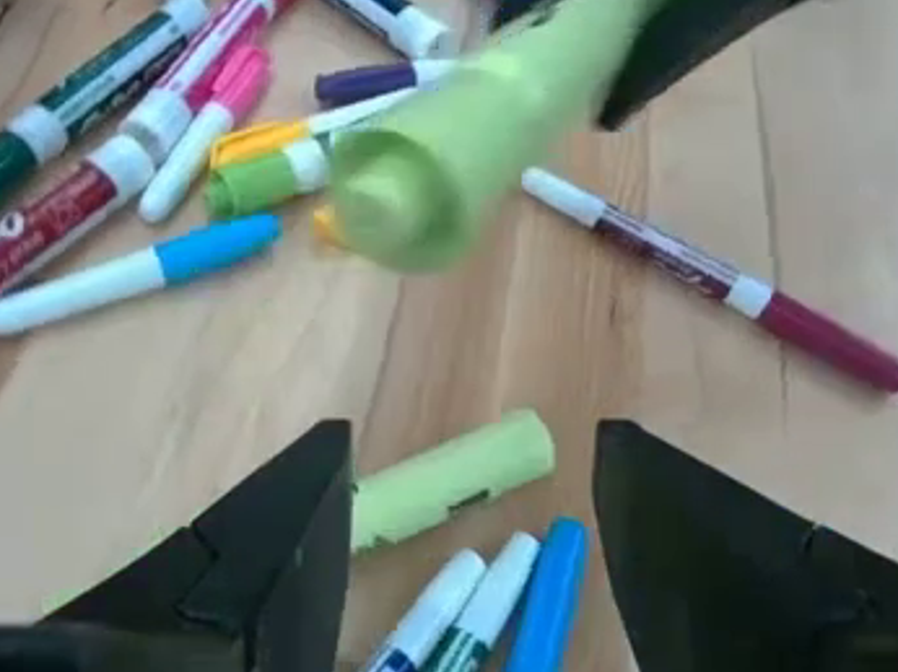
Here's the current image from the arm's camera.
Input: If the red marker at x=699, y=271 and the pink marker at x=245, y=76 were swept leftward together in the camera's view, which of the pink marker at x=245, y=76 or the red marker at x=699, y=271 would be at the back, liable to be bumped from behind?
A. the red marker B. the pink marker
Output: A
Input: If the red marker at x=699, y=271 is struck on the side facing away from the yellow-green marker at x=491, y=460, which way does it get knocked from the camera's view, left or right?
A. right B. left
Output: B
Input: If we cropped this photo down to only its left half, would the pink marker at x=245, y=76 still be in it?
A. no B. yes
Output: B
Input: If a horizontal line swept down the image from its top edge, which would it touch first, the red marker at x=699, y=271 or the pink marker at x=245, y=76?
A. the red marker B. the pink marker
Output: B
